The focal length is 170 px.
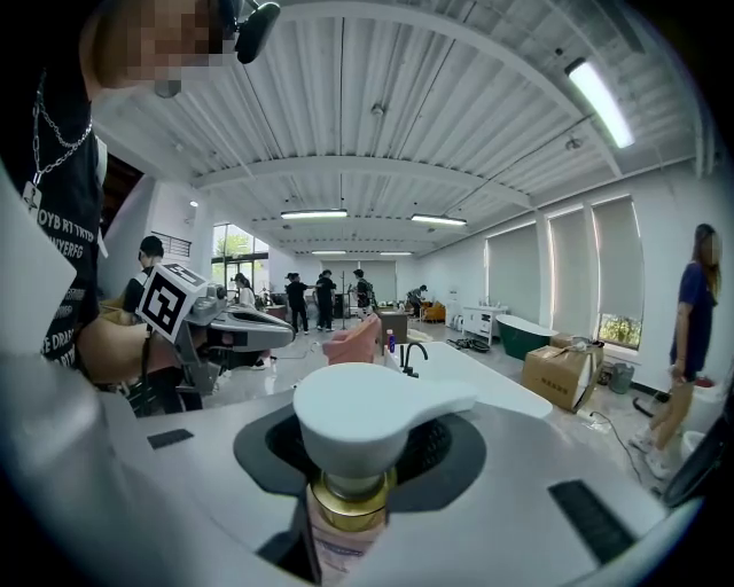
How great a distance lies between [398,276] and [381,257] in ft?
3.09

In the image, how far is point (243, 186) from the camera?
2.08 metres

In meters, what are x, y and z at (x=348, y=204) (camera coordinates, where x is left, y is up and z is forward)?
(0.317, 1.786, 3.109)

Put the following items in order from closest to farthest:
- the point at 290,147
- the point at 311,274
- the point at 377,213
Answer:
the point at 290,147
the point at 377,213
the point at 311,274

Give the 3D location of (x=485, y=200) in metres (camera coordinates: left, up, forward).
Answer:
(-2.302, 1.838, 2.636)

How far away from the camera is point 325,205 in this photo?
3094 mm

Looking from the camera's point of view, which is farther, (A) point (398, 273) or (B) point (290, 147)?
(A) point (398, 273)

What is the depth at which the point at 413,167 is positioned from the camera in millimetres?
1888

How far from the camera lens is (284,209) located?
10.039ft

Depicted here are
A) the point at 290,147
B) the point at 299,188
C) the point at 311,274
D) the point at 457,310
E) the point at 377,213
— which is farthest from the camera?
the point at 311,274

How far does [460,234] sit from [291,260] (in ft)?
18.41

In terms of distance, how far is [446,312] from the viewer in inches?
205.85

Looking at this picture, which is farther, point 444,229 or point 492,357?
point 444,229

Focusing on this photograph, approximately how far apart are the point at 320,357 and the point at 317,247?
11.889ft

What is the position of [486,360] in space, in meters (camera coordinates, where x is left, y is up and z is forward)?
(-2.086, -1.090, 2.490)

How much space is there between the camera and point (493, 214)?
315.9 cm

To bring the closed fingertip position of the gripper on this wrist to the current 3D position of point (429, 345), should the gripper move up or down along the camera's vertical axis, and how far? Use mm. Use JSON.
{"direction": "down", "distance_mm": 521}

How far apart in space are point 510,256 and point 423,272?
11.996 ft

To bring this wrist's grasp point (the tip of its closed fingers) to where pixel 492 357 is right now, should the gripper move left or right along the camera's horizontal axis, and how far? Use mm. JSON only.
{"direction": "right", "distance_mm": 2285}

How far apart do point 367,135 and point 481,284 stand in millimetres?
4246

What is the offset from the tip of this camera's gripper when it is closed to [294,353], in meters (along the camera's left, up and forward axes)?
(1.303, -1.012, 2.907)

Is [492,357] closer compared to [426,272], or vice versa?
[492,357]

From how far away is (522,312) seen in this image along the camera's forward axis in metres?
2.85

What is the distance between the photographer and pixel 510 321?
2.66m

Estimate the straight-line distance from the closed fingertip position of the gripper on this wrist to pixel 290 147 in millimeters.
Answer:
2421

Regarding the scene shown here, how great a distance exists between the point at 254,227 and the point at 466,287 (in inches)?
228.03

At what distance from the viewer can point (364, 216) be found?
3.67 m
